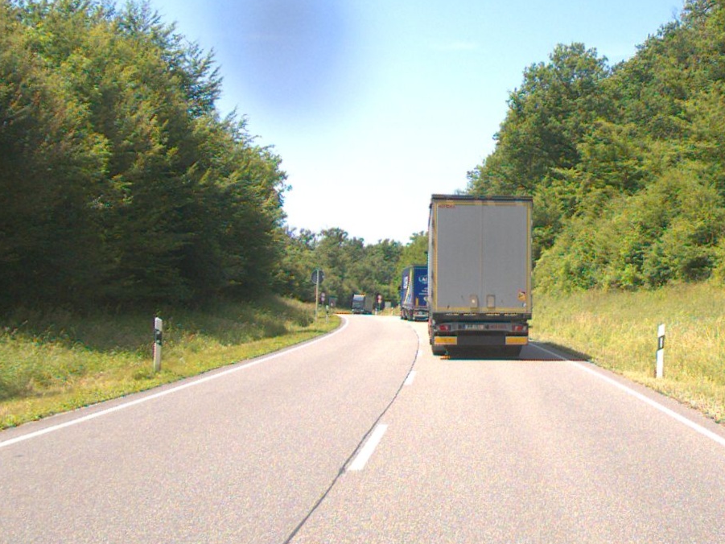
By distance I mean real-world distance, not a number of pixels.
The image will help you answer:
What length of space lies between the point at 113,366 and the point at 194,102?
35.5 m

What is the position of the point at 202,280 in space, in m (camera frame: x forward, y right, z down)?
(65.03, -7.75, 0.41)

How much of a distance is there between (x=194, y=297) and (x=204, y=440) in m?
49.3

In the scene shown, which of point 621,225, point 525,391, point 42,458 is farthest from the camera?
point 621,225

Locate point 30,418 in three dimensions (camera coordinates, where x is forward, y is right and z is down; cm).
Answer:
(1696, -414, 177)

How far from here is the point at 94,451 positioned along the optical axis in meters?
13.4

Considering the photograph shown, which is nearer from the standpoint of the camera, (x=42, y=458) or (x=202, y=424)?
(x=42, y=458)

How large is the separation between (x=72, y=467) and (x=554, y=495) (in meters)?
4.52

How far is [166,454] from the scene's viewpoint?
12984 millimetres

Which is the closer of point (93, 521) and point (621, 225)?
point (93, 521)

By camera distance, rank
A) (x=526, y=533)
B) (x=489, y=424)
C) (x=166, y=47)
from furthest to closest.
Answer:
(x=166, y=47), (x=489, y=424), (x=526, y=533)

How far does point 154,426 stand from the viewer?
52.2ft

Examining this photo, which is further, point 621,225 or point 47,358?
point 621,225

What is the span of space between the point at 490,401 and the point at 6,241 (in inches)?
685

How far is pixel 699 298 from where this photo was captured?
50.0 m

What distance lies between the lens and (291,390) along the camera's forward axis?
21636 millimetres

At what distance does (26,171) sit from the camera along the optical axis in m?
31.4

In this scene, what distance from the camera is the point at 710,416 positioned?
17.0 m

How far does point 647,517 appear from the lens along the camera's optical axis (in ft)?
29.4

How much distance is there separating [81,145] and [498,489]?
30.5 metres

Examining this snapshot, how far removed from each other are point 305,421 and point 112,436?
8.72 feet

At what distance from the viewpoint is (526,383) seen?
23.5m

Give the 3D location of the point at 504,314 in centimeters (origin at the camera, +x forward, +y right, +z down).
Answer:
(3178, 348, 99)
